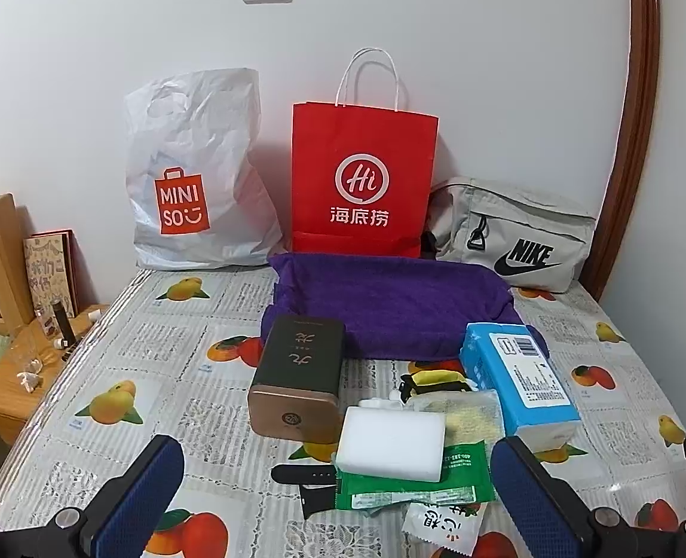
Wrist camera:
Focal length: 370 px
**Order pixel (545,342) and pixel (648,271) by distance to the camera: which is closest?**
pixel (545,342)

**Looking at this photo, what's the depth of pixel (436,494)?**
9.5 inches

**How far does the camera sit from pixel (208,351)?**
16.6 inches

